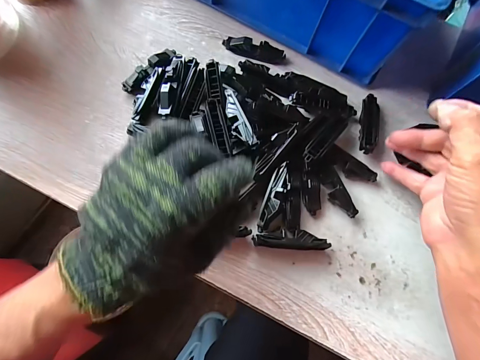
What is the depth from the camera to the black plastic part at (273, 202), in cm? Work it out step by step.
Edge pixels: (284, 163), (267, 232)
Actual size parallel to the image plane ≈ 7.7 cm
Apparent size = sqrt((284 - 267)^2 + (232 - 163)^2) = 71 px
Focal length ≈ 280 px
Distance = focal length * actual size / apparent size = 280 * 7.7 / 71 = 30.4 cm
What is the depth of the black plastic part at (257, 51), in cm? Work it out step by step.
Edge pixels: (222, 41), (285, 57)
Actual size parallel to the image plane ≈ 8.4 cm
Apparent size = sqrt((285 - 222)^2 + (57 - 41)^2) = 65 px
Distance = focal length * actual size / apparent size = 280 * 8.4 / 65 = 36.2 cm
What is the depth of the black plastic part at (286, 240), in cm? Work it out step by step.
Edge pixels: (252, 239), (331, 244)
Actual size parallel to the image plane ≈ 8.5 cm
Apparent size = sqrt((331 - 252)^2 + (244 - 239)^2) = 79 px
Distance = focal length * actual size / apparent size = 280 * 8.5 / 79 = 30.1 cm
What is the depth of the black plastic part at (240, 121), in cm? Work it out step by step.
Edge pixels: (224, 90), (250, 146)
Actual size parallel to the image plane ≈ 6.8 cm
Apparent size = sqrt((250 - 224)^2 + (146 - 90)^2) = 62 px
Distance = focal length * actual size / apparent size = 280 * 6.8 / 62 = 30.7 cm
